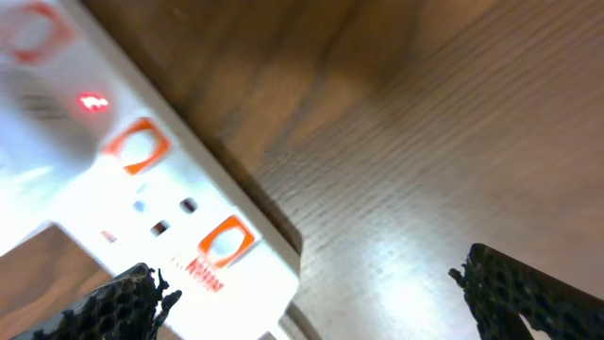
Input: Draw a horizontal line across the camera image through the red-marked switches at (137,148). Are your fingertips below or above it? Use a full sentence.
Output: The fingertips appear below the red-marked switches at (137,148) in the camera image.
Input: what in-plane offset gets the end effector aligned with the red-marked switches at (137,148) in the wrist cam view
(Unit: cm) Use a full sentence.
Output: To line the gripper up with the red-marked switches at (137,148), it should move 6.6 centimetres to the left and 2.7 centimetres up.
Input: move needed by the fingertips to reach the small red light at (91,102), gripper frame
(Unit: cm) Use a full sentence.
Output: From the current fingertip position, the small red light at (91,102) is reached by moving 8.1 centimetres to the left, 4.5 centimetres up and 4.6 centimetres forward.
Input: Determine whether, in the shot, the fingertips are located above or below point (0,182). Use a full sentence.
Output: The fingertips appear below point (0,182) in the shot.
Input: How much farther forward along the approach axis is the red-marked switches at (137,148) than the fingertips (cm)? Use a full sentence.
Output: The axial distance from the jaws to the red-marked switches at (137,148) is 4.4 centimetres.
